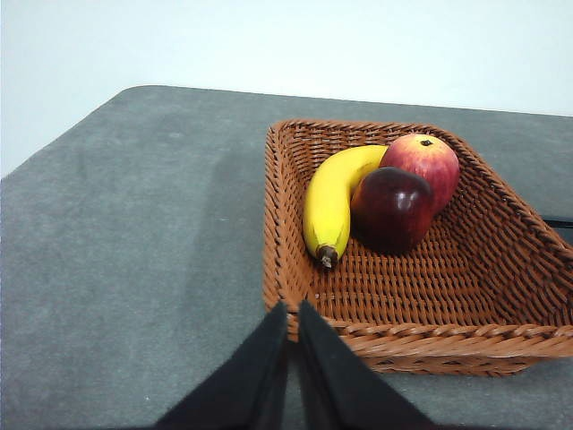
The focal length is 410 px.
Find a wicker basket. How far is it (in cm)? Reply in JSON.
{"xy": [501, 279], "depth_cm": 29.2}
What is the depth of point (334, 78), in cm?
70.1
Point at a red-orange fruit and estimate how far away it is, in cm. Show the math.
Position in the image: (423, 161)
Endpoints: (396, 138), (453, 193)
Apparent span = √((453 - 396)² + (193 - 138)²) = 79 px
True span ≈ 6.8 cm
Depth = focal length · true span / apparent span = 410 · 6.8 / 79 = 35.3 cm
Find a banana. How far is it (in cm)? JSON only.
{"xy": [331, 198], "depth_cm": 32.0}
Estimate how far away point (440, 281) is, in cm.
30.7
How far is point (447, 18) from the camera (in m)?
0.647
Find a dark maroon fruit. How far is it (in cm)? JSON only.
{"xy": [391, 208], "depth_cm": 30.1}
